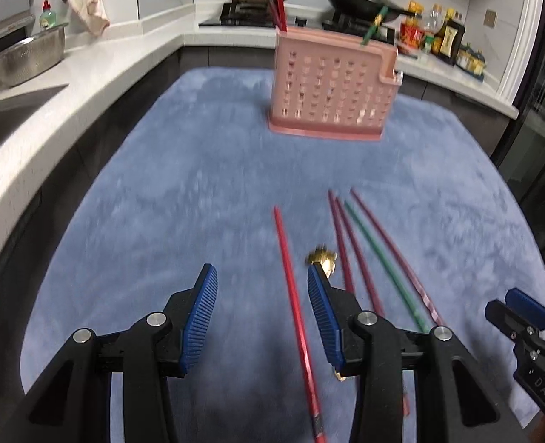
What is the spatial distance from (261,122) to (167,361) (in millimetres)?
366

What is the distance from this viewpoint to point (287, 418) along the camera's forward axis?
0.512ft

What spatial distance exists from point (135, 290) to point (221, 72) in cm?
48.6

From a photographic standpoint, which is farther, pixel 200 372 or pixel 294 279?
pixel 294 279

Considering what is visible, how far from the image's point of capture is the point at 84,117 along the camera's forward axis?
0.950ft

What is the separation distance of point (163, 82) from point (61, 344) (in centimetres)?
63.8

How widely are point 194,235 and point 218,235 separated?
0.024 meters

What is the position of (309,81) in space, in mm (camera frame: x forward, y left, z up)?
(300, -50, 180)

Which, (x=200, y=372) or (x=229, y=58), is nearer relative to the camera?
(x=200, y=372)

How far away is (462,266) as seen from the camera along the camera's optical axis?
0.248 metres

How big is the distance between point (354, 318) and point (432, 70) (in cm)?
91.2

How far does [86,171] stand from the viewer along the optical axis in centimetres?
34.3

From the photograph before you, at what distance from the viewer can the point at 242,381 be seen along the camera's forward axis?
0.562 ft

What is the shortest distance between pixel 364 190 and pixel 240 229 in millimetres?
161

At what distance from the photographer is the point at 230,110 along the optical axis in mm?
393

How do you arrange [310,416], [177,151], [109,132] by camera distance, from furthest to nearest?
[109,132], [177,151], [310,416]

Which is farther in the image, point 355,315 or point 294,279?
point 294,279

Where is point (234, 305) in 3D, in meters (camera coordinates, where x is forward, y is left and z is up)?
(0.209, 0.031, -0.070)

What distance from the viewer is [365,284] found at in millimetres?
230

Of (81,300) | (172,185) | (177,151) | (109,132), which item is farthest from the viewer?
(109,132)

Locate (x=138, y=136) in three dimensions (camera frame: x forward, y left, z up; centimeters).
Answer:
(33.4, 19.7, 12.2)

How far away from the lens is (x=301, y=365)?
183mm

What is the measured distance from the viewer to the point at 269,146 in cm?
34.2
